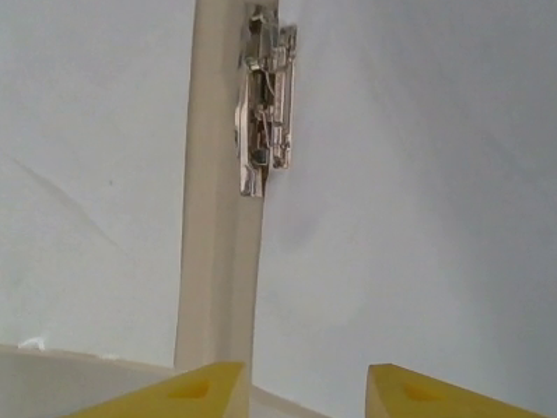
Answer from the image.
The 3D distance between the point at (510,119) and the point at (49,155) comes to 29 centimeters.
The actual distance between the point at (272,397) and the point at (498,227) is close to 14 centimeters.
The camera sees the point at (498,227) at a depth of 20 centimeters.
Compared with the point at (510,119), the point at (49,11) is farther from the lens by 17 centimeters.
